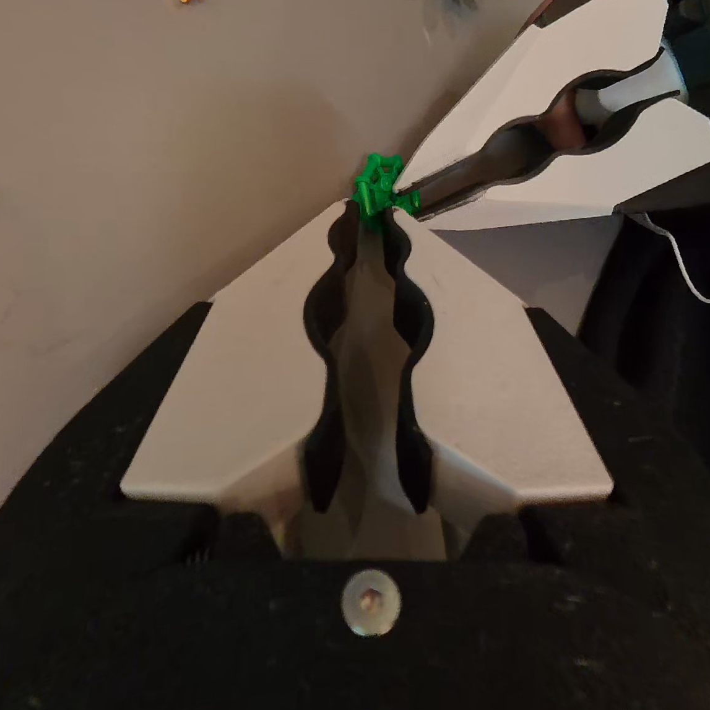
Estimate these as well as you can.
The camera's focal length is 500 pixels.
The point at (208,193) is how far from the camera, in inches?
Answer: 4.9 in
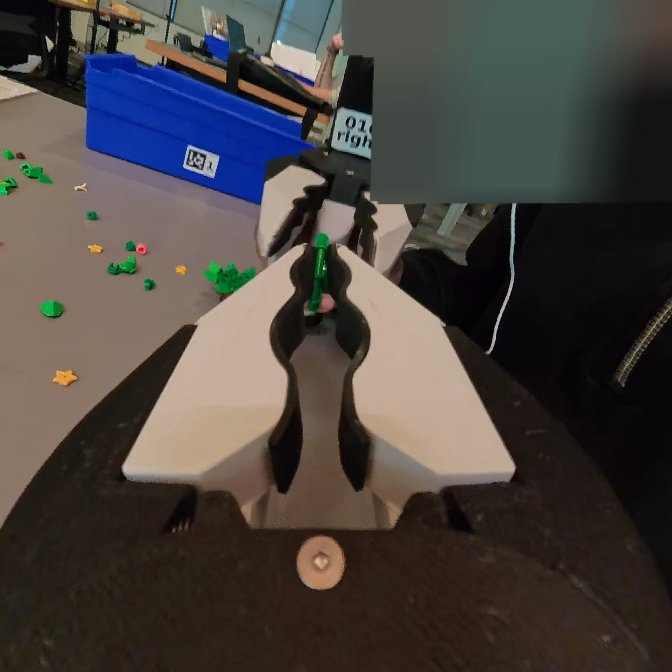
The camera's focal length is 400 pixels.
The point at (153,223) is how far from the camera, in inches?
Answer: 15.0 in
